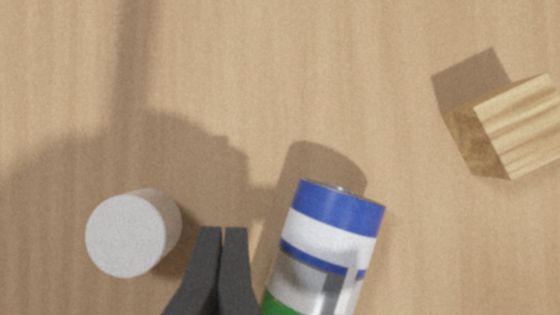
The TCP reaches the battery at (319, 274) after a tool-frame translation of 3.0 cm to the right, 1.4 cm down and 0.5 cm forward.
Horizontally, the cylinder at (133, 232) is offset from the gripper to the left.
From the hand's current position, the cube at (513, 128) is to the right.
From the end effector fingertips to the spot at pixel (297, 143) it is 6.2 cm.
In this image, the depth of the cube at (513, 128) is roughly 13.6 cm.
